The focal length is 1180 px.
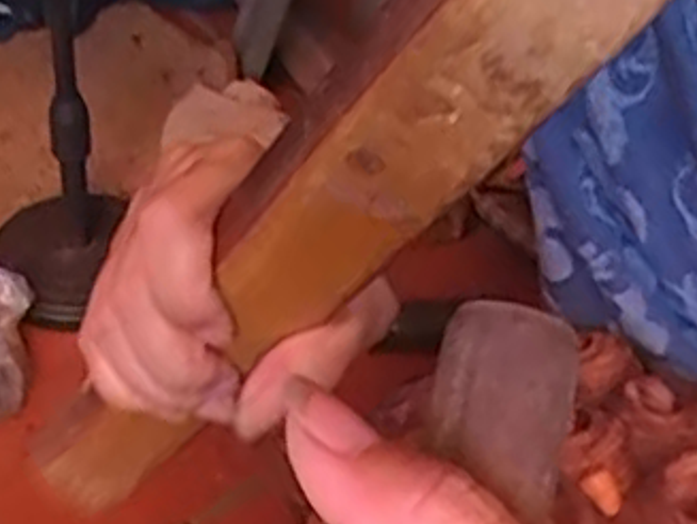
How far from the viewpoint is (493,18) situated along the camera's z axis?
0.23m

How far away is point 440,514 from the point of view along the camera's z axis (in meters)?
0.17

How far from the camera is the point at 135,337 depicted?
0.32 m

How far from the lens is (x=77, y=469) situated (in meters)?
0.40

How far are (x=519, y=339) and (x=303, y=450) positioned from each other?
0.133 feet

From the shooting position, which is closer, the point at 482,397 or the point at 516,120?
the point at 482,397

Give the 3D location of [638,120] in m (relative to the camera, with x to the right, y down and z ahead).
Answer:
(0.076, -0.037, 0.313)

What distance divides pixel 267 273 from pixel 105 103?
1.930 ft

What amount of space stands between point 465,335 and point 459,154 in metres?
0.08

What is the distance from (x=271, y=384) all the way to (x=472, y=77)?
4.37 inches

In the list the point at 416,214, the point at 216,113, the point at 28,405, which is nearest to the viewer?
the point at 416,214

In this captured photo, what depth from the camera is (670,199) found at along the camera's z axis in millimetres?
324

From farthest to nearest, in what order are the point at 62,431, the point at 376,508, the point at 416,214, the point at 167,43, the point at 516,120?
the point at 167,43, the point at 62,431, the point at 416,214, the point at 516,120, the point at 376,508

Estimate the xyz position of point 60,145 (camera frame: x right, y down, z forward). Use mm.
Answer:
(-157, -63, 639)

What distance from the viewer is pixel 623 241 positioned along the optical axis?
0.38 metres

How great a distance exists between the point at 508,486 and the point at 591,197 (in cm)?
19.6

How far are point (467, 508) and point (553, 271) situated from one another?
0.818 feet

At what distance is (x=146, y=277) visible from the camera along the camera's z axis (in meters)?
0.31

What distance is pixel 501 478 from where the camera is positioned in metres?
0.18

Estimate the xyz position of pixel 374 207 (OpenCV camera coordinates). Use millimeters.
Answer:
(6, -13, 281)

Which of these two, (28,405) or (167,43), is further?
(167,43)

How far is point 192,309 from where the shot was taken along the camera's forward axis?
1.002ft

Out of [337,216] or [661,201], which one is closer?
[337,216]
